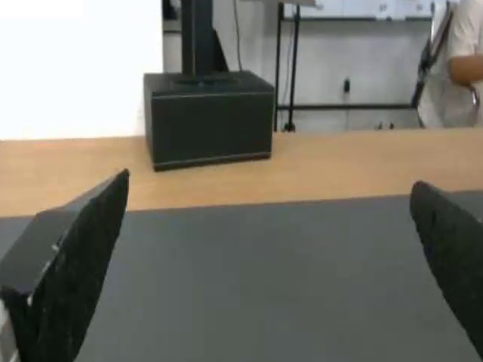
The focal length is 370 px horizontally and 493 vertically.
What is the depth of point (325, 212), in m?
0.507
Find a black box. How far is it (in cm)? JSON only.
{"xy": [211, 119], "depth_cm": 58.9}
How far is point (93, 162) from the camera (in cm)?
62.0
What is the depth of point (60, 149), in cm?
66.6
